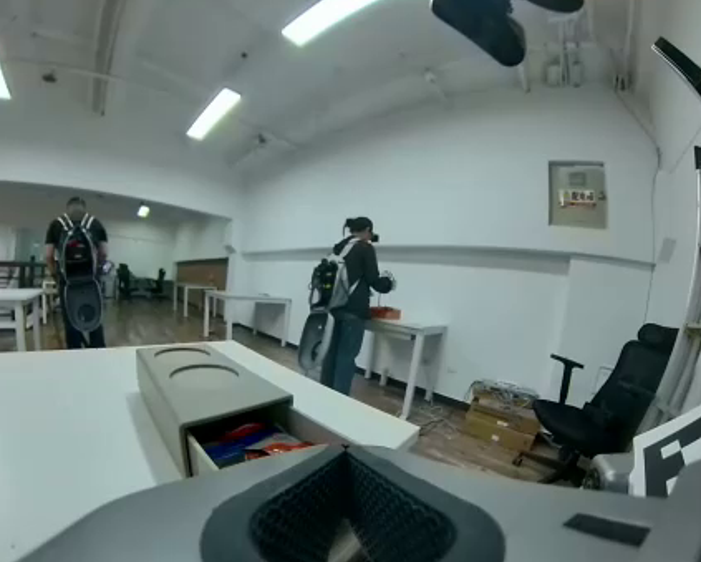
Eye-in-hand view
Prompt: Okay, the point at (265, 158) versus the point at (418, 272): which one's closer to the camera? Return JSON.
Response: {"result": "point at (418, 272)"}

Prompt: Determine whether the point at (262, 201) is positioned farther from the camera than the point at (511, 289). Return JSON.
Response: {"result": true}

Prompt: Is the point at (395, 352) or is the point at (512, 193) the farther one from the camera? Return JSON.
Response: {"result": "point at (395, 352)"}

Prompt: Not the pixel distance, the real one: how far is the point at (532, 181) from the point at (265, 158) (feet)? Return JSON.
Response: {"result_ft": 12.4}

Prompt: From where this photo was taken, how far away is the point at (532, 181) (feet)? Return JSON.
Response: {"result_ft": 5.8}

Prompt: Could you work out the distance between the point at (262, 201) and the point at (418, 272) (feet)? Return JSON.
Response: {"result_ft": 9.7}

